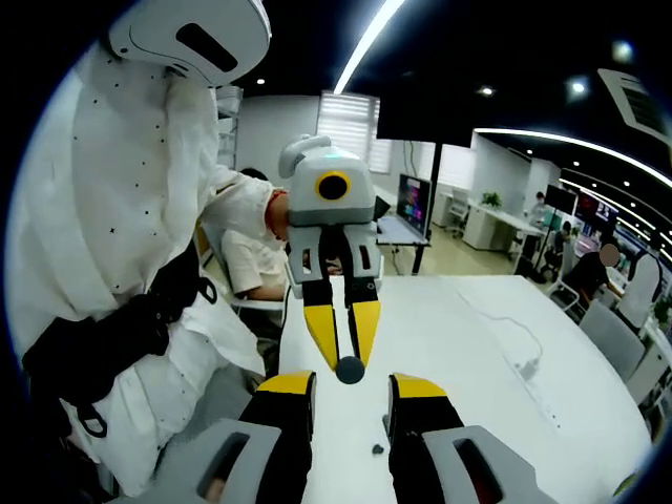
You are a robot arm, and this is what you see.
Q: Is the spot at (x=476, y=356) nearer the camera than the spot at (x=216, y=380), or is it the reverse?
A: The spot at (x=216, y=380)
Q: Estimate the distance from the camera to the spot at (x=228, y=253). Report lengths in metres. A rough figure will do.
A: 0.80 m
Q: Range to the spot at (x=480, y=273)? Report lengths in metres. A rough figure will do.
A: 2.78 m
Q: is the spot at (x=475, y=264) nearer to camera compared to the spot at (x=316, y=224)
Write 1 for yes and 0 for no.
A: 0
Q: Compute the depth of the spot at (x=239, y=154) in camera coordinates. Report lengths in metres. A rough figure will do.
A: 3.72 m
